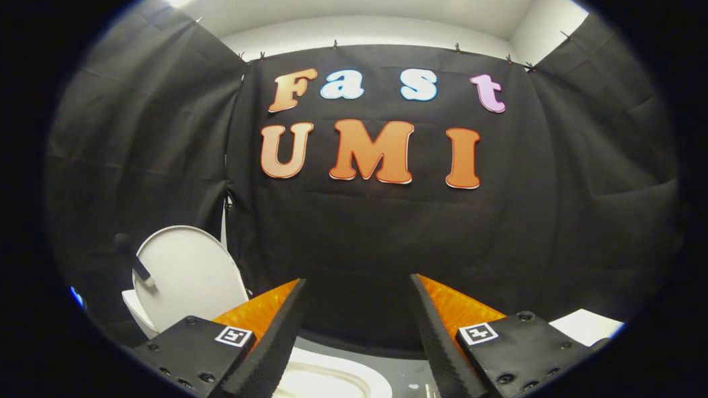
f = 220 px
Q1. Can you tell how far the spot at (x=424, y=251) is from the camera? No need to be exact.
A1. 92 centimeters.

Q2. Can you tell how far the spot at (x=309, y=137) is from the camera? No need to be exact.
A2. 107 centimeters.

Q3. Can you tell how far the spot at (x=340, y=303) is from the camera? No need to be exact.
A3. 102 centimeters.

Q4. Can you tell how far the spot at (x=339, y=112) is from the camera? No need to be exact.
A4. 104 centimeters.

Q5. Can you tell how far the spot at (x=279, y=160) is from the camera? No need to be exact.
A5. 112 centimeters.

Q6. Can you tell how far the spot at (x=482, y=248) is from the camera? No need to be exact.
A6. 85 centimeters.

